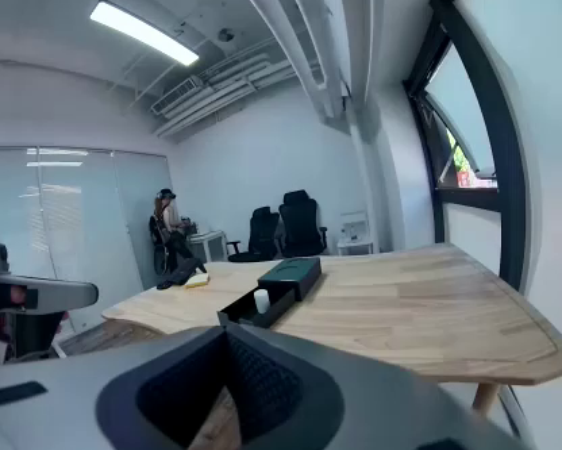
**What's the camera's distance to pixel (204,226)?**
353.1 centimeters

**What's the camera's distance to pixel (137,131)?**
272.4 centimeters

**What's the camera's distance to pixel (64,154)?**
162.0 centimeters

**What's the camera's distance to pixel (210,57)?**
240.7 centimeters

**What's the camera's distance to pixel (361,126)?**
252.7 centimeters

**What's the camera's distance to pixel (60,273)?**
150.5 centimeters

